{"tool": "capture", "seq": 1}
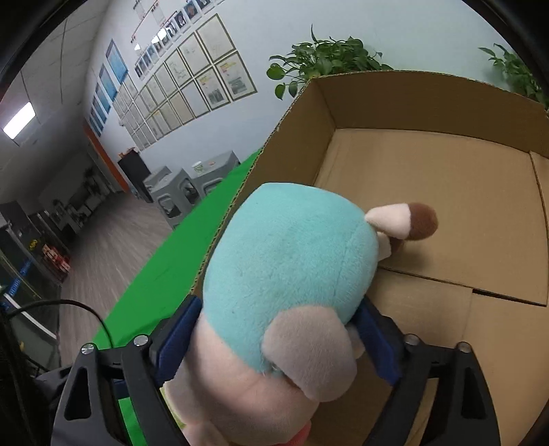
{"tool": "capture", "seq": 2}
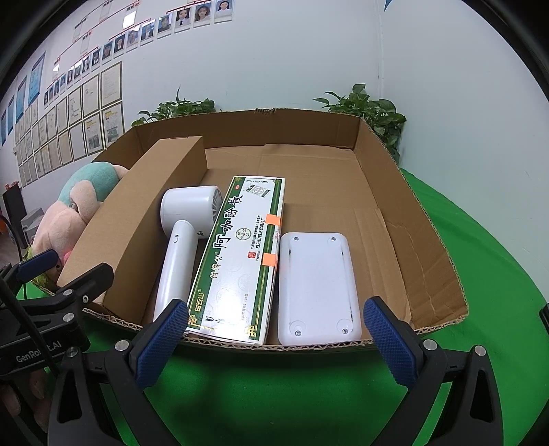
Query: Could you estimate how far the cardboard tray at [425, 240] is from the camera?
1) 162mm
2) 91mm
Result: 1
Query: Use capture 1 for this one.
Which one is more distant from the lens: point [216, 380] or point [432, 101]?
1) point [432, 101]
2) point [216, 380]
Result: 1
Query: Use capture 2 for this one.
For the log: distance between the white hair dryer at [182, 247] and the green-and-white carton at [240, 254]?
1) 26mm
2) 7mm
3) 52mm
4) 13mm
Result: 3
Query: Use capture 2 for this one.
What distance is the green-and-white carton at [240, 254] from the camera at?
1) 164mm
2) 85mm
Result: 1
